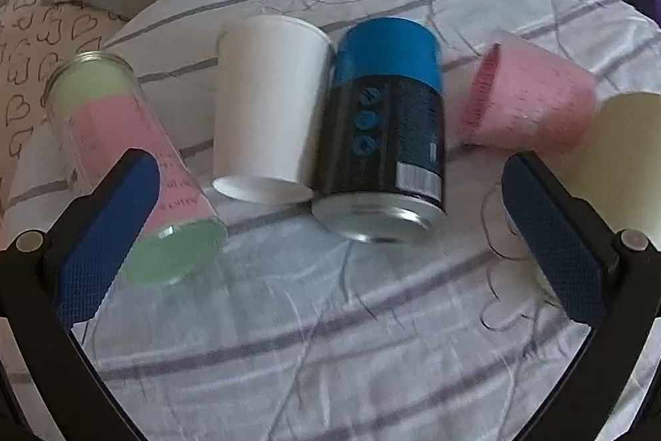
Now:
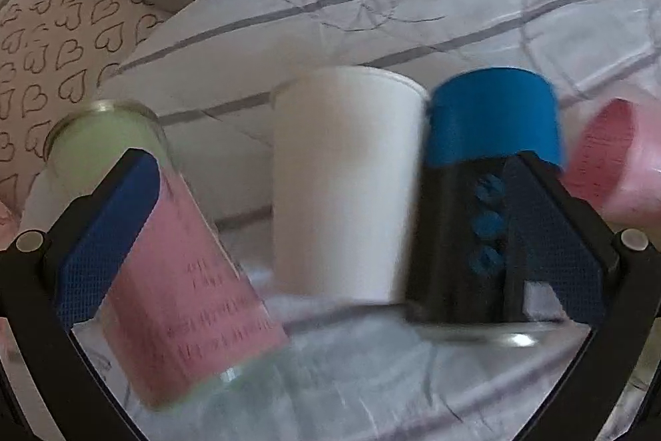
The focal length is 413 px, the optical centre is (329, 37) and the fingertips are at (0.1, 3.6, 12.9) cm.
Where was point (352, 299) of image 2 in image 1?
[271, 192]
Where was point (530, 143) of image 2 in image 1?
[411, 68]
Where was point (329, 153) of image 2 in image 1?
[252, 75]
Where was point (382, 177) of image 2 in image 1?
[290, 90]
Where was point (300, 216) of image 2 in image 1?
[229, 122]
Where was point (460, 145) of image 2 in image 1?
[352, 69]
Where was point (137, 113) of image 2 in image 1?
[117, 62]
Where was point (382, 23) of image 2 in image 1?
[312, 5]
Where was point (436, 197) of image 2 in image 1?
[333, 108]
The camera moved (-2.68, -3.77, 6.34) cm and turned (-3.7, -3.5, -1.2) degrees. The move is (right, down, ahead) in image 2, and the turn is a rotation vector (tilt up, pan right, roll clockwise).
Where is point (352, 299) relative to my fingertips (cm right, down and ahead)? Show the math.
In image 1: (271, 192)
Lens distortion: too large to triangulate
Depth ≈ 12.0 cm
Right of the camera ≈ 0.8 cm
Down from the camera ≈ 8.9 cm
Offset = (right, down, depth) - fingertips = (0.8, 8.9, 12.0) - (0.1, 3.6, 12.9) = (0.7, 5.3, -0.9) cm
Between the fingers? no
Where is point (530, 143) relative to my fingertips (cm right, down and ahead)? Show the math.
In image 1: (411, 68)
Lens distortion: too large to triangulate
Depth ≈ 14.1 cm
Right of the camera ≈ 7.7 cm
Down from the camera ≈ 4.0 cm
Offset = (right, down, depth) - fingertips = (7.7, 4.0, 14.1) - (0.1, 3.6, 12.9) = (7.6, 0.4, 1.2) cm
Between the fingers? no
